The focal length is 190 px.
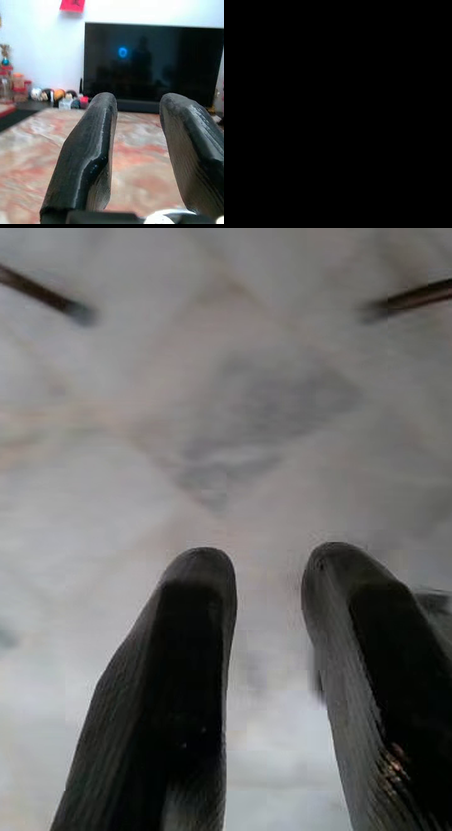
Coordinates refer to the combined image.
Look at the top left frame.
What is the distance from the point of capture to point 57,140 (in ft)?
1.762

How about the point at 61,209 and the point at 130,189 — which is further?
the point at 130,189

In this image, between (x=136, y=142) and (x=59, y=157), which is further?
(x=136, y=142)

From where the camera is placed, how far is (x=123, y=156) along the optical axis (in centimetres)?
46.3

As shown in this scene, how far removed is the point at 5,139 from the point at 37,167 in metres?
0.193

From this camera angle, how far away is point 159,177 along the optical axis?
0.384 metres

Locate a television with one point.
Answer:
[154,60]

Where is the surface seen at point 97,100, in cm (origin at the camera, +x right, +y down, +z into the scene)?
(-0.6, -0.5, 8.3)

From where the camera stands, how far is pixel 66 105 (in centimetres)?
140.6

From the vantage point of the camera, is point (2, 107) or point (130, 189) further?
point (2, 107)

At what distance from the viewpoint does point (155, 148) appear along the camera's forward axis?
1.693ft

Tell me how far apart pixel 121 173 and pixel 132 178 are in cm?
2.6

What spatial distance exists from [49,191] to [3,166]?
40.3 cm

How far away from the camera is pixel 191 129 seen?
6.4 cm

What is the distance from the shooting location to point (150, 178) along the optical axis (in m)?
0.381

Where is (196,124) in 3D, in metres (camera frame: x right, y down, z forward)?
(0.029, 0.004, 0.065)

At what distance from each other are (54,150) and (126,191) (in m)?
0.225

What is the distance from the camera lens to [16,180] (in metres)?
0.352
